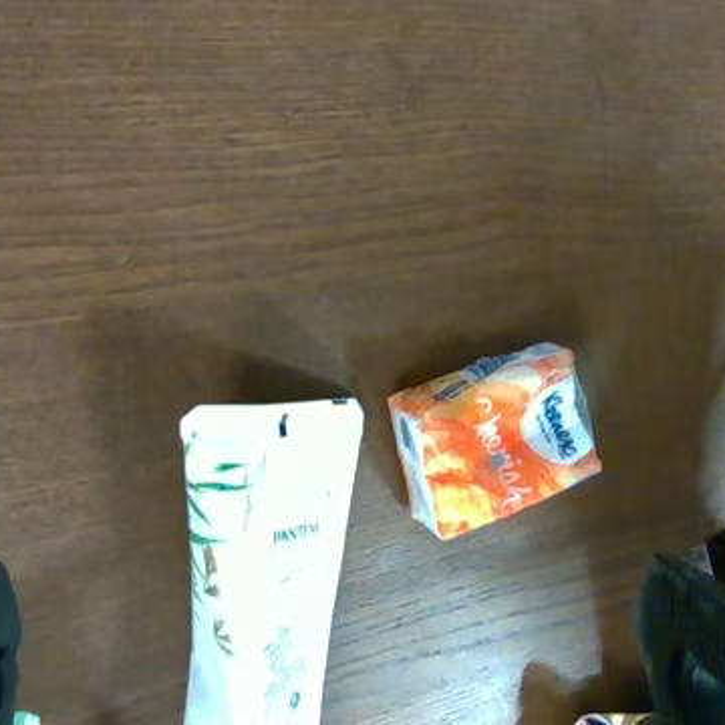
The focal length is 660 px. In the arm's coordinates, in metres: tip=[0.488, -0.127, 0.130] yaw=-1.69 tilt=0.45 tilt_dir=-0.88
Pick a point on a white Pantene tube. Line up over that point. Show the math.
White Pantene tube: pixel (270, 454)
Going straight down, the gripper lands at: (216, 433)
Gap right in the image ≈ 0.018 m
Gap up in the image ≈ -0.010 m
Image right, in the arm's axes = (cos(yaw), sin(yaw)) = (cos(-1.69), sin(-1.69)) = (-0.119, -0.993)
Image up, in the arm's axes = (-sin(yaw), cos(yaw)) = (0.993, -0.119)
Move = gap right × image right + gap up × image up = 0.018 × (-0.119, -0.993) + (-0.010) × (0.993, -0.119) = (-0.012, -0.017) m
Target = tip + move = (0.488, -0.127) + (-0.012, -0.017) = (0.476, -0.144) m
Length of the move = √((-0.012)² + (-0.017)²) = 0.021 m
Already lined up (within 0.02 m)? 0.021 ≥ 0.02, so no
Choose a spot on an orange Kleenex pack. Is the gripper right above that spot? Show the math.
Orange Kleenex pack: pixel (494, 431)
Going straight down, the gripper lands at: (216, 433)
Gap right in the image ≈ 0.101 m
Gap up in the image ≈ -0.008 m
Image right, in the arm's axes = (cos(yaw), sin(yaw)) = (cos(-1.69), sin(-1.69)) = (-0.119, -0.993)
Image up, in the arm's axes = (-sin(yaw), cos(yaw)) = (0.993, -0.119)
Move = gap right × image right + gap up × image up = 0.101 × (-0.119, -0.993) + (-0.008) × (0.993, -0.119) = (-0.020, -0.099) m
Target = tip + move = (0.488, -0.127) + (-0.020, -0.099) = (0.468, -0.226) m
Length of the move = √((-0.020)² + (-0.099)²) = 0.101 m
Lined up (within 0.02 m)? 0.101 ≥ 0.02, so no
